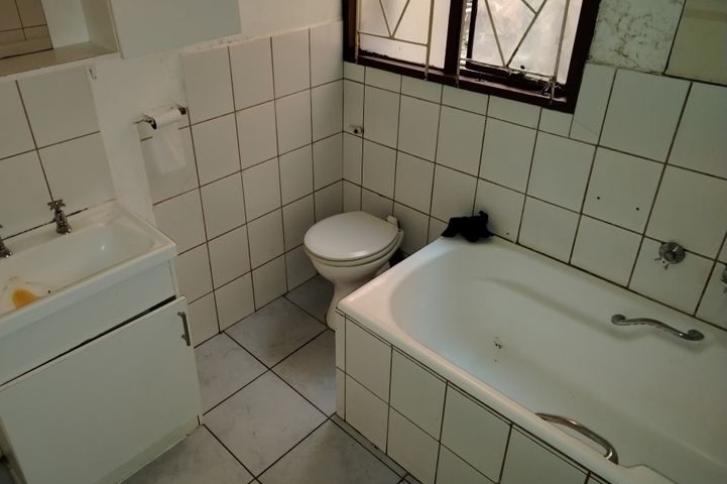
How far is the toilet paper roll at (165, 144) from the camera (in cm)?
192.6
